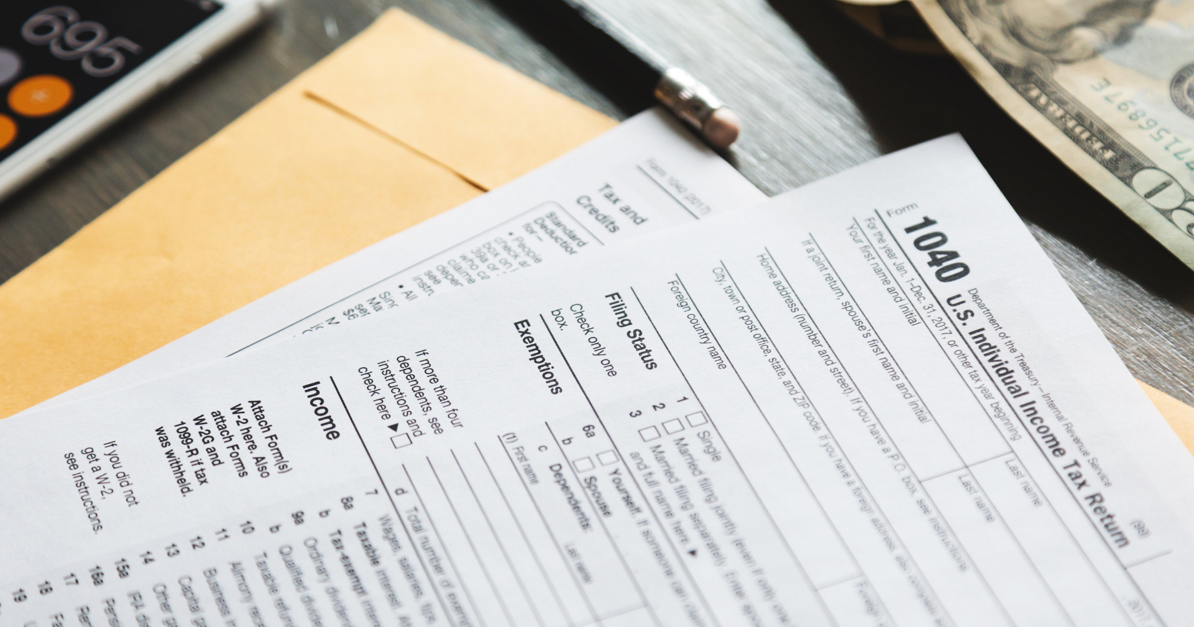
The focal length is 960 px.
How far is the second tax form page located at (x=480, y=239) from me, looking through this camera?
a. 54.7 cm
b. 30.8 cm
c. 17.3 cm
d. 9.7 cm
c.
